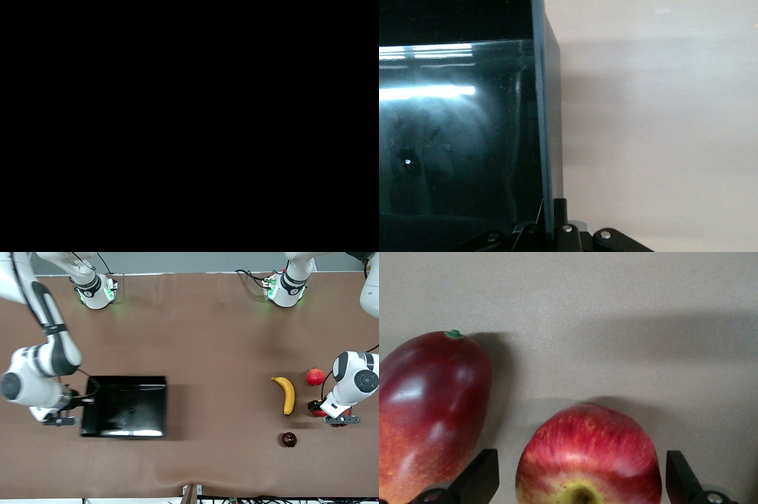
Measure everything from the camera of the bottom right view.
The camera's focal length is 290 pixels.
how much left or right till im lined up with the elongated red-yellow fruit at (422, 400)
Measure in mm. 80 millimetres to the left
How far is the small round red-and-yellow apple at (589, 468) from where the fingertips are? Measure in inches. Approximately 1.6 inches
